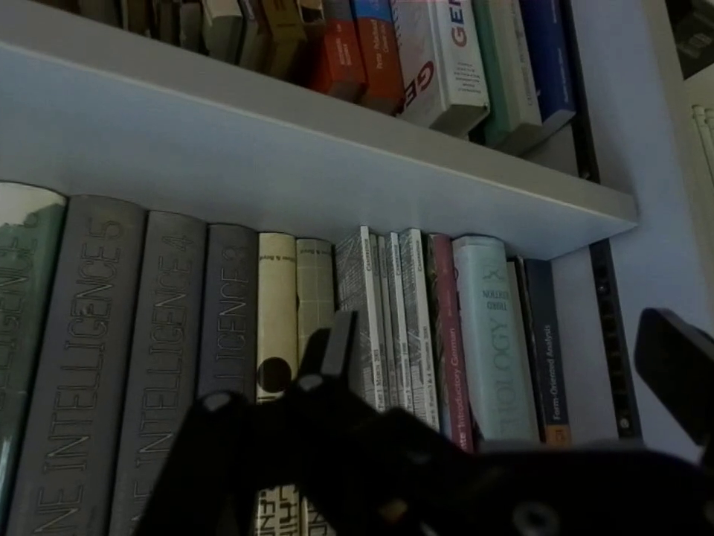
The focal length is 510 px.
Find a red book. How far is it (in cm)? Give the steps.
Pixel: (336, 80)
Endpoints: (316, 45), (360, 53)
Size in the image = sqrt((360 - 316)^2 + (53 - 45)^2) = 45 px
Actual size: about 3.8 cm
Distance from the camera = focal length * actual size / size in the image = 510 * 3.8 / 45 = 43.1 cm
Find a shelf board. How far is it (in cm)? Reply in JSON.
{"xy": [82, 109], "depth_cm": 22.9}
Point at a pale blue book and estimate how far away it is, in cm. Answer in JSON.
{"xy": [501, 403], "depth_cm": 34.8}
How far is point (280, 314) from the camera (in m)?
0.355
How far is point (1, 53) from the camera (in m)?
0.195
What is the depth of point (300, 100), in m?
0.252
